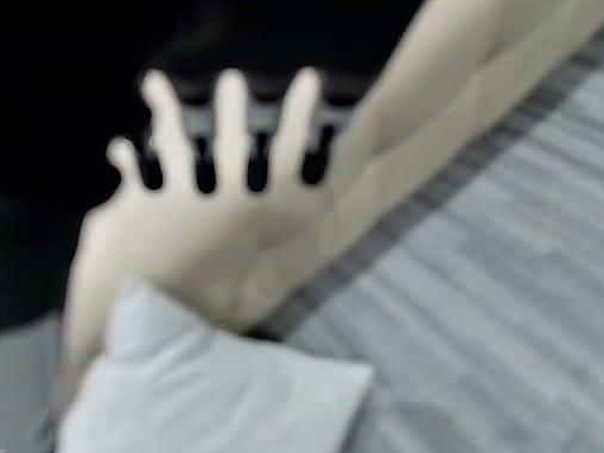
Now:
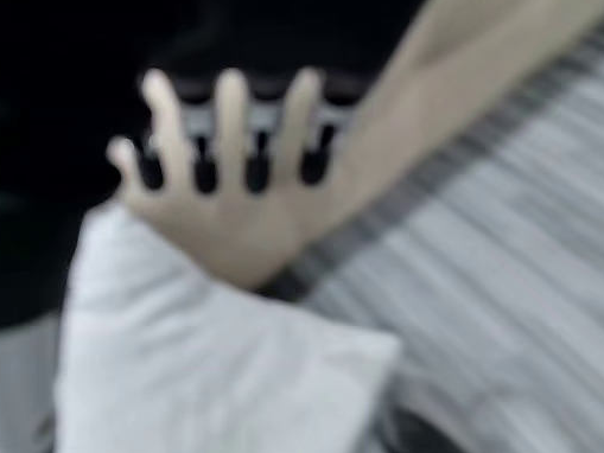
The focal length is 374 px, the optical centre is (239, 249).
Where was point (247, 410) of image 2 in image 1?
[246, 434]
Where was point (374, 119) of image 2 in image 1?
[335, 197]
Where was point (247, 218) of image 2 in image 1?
[240, 278]
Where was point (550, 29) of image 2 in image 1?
[473, 114]
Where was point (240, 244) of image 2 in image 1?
[235, 297]
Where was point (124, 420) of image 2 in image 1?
[153, 446]
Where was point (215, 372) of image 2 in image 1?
[220, 405]
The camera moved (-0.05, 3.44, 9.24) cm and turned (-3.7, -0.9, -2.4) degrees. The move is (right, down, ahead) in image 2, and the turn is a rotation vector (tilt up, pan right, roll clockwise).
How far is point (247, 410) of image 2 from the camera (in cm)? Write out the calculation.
In image 1: (246, 434)
Lens distortion: small
Corrected for the turn = (246, 434) rotated by (3.7, 0.9, 2.4) degrees = (245, 405)
Parallax in y = 405 − 410 = -5 px, too small to triangulate
Depth ≈ 29.4 cm
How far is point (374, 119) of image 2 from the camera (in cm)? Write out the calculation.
In image 1: (335, 197)
Lens distortion: small
Corrected for the turn = (335, 197) rotated by (3.7, 0.9, 2.4) degrees = (345, 176)
Parallax in y = 176 − 119 = 57 px
Pixels from centre = 176 − 249 = -73 px
Depth = (focal length × move down − pixels from centre × move ahead) / parallax = (374 × 3.44 − (-73) × 9.24) / 57 = (1286.56 − (-674.52)) / 57 = 1961.08 / 57 = 34.4 cm
